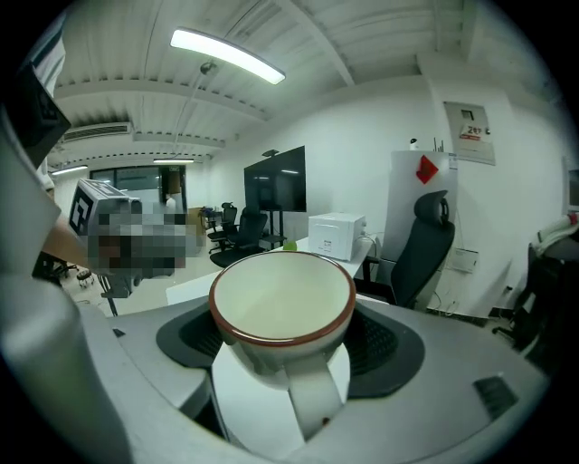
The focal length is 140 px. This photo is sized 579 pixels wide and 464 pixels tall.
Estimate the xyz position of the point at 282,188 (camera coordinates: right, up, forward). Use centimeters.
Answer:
(-3.3, 50.6, 157.1)

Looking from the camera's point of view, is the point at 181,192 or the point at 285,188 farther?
the point at 181,192

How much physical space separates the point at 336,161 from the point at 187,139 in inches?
139.58

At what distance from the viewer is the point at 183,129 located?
7.354ft

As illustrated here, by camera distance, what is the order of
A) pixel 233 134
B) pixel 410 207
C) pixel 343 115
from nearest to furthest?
pixel 410 207
pixel 343 115
pixel 233 134

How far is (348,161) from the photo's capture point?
1.480 m

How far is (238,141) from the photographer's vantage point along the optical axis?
9.491 feet

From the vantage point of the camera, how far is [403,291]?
1.901 feet

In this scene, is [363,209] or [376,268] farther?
[363,209]

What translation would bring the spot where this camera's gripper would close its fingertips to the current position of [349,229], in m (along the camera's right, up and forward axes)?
(0.368, 0.060, 0.621)

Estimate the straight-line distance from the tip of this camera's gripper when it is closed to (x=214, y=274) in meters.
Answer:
0.717

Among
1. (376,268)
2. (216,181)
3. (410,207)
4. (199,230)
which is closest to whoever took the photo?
(410,207)

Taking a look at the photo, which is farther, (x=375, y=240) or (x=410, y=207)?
(x=375, y=240)

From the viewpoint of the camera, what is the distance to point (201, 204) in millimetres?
4562

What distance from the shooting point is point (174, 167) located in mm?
3718

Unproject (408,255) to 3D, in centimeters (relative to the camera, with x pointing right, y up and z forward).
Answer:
(76.2, -14.9, 67.4)

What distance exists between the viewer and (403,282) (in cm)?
61.5

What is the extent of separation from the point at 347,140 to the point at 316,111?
2.317 ft

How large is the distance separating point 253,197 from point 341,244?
5.263ft

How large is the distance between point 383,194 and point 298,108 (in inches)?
72.22

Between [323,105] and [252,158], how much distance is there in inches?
66.25

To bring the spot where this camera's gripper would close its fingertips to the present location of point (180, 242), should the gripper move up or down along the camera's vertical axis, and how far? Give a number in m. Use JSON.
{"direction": "up", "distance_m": 0.040}

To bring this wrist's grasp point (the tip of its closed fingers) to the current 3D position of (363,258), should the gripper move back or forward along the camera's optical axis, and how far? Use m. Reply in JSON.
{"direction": "forward", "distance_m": 0.712}

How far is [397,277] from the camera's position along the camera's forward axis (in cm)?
72.0

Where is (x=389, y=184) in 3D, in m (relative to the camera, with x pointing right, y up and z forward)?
(0.758, 0.340, 0.830)

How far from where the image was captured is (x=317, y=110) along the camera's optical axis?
1.556 metres

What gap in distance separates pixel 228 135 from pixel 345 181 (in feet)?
10.427
